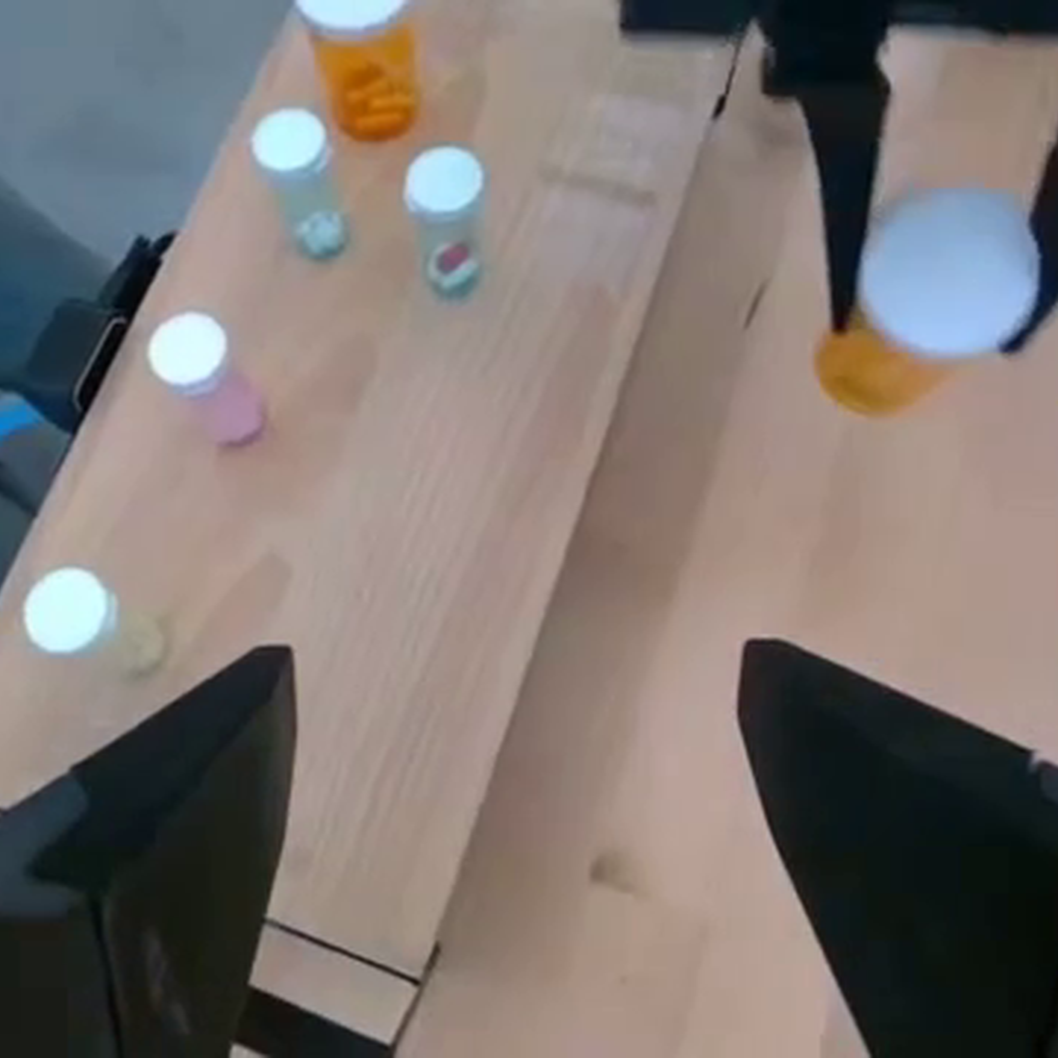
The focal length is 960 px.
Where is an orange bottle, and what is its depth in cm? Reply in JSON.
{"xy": [374, 63], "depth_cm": 36.8}
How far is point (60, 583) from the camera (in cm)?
29.1
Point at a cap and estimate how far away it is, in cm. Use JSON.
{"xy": [950, 260], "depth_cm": 24.5}
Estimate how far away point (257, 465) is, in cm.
36.9
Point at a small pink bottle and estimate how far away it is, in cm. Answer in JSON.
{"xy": [192, 365], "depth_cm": 31.3}
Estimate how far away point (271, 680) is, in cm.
9.3
